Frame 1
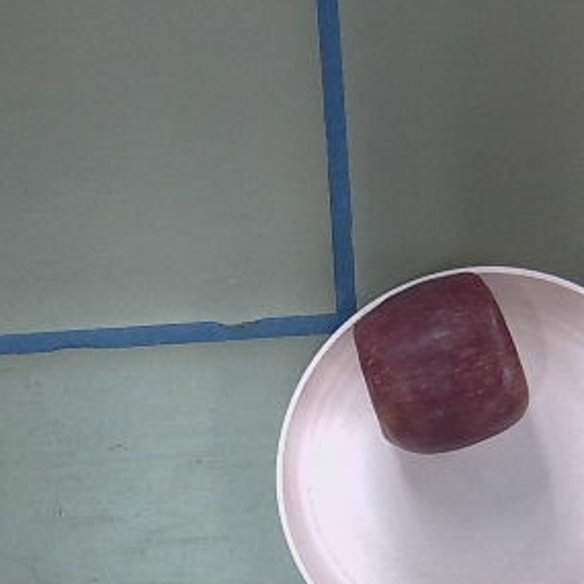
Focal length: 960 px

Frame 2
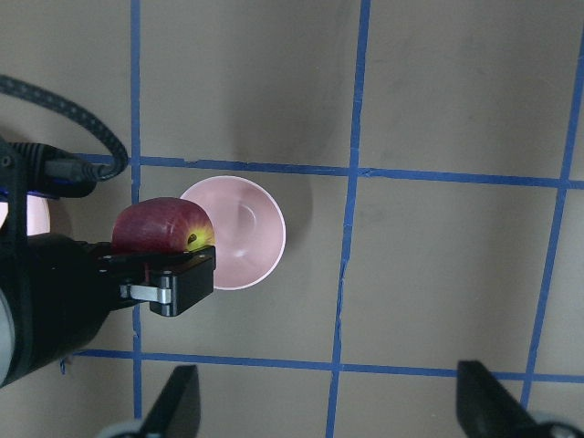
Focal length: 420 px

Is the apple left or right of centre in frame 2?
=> Left.
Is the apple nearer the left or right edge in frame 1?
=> Right.
